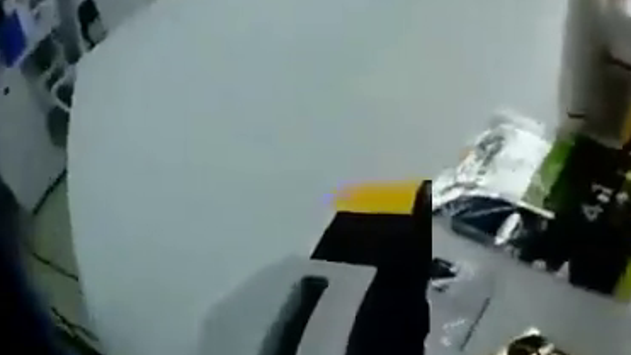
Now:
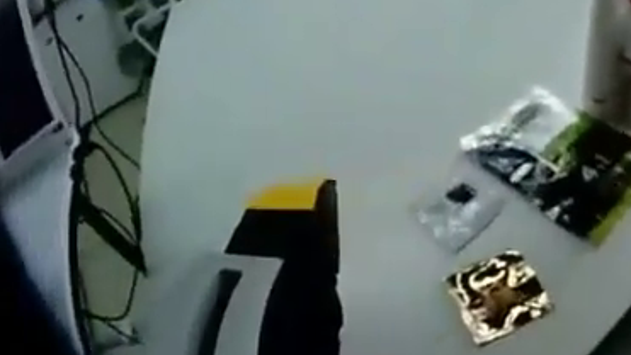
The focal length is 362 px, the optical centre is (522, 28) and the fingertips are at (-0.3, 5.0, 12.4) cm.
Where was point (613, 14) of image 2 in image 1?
[595, 5]
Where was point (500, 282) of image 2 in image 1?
out of view
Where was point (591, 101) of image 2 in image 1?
[567, 116]
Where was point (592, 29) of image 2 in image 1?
[569, 26]
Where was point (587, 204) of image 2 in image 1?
[602, 249]
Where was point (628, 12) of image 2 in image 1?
[609, 0]
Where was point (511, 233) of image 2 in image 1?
[518, 310]
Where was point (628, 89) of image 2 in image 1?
[618, 95]
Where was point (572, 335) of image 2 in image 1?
out of view
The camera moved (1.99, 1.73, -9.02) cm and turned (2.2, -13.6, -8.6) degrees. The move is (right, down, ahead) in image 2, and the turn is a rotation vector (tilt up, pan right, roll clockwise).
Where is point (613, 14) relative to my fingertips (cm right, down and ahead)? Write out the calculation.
In image 1: (595, 5)
Lens distortion: small
Without the rotation = (595, 5) rotated by (-2.2, 13.6, 8.6) degrees = (692, 37)
Shift in x = 692 - 613 = 79 px
Pixels from centre = 692 - 522 = 170 px
Depth = (focal length * move right - pixels from centre * move ahead) / shift = (362 * 1.99 - 170 * (-9.02)) / 79 = (720.38 - (-1533.4)) / 79 = 2253.78 / 79 = 28.5 cm
Right of the camera = (x - centre x) * depth / focal length = (613 - 522) * 28.5 / 362 = 7.2 cm
Down from the camera = (y - centre y) * depth / focal length = (14 - 28) * 28.5 / 362 = -1.1 cm
Offset = (right, down, depth) - fingertips = (7.2, -1.1, 28.5) - (-0.3, 5.0, 12.4) = (7.5, -6.1, 16.1) cm
Is that point where the fingertips would close? no
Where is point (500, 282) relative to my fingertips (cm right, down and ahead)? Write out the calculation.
In image 1: out of view, so can't triangulate
Depth by eye: about 21.4 cm
Right of the camera: about -1.6 cm
Down from the camera: about 18.4 cm
Offset = (right, down, depth) - fingertips = (-1.6, 18.4, 21.4) - (-0.3, 5.0, 12.4) = (-1.3, 13.4, 9.0) cm
Is that point where the fingertips would close? no
